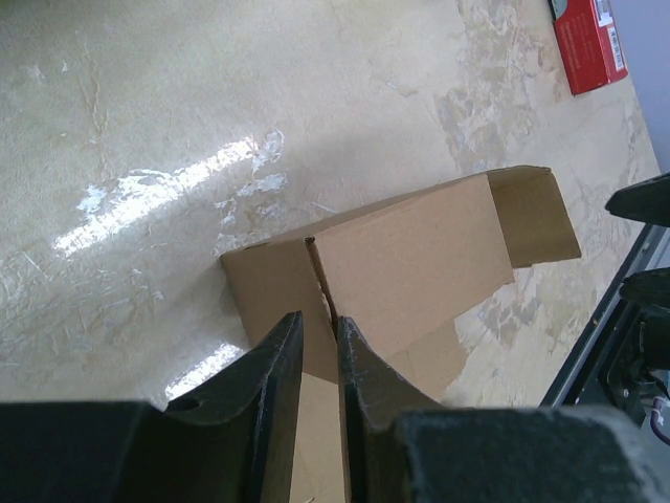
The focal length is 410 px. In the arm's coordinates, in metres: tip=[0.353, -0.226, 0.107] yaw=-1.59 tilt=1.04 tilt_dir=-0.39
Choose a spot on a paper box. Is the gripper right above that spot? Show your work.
Paper box: pixel (401, 264)
Going straight down, the gripper lands at: (260, 315)
Error right in the picture ~ 0.036 m
Error up in the picture ~ 0.022 m
Picture right, in the arm's axes = (cos(yaw), sin(yaw)) = (cos(-1.59), sin(-1.59)) = (-0.019, -1.000)
Picture up, in the arm's axes = (-sin(yaw), cos(yaw)) = (1.000, -0.019)
Move = error right * picture right + error up * picture up = 0.036 * (-0.019, -1.000) + 0.022 * (1.000, -0.019) = (0.021, -0.036) m
New position = tip + move = (0.353, -0.226) + (0.021, -0.036) = (0.374, -0.262) m
Length of the move = sqrt(0.021**2 + (-0.036)**2) = 0.042 m
Lined up (within 0.02 m)? 0.042 >= 0.02, so no
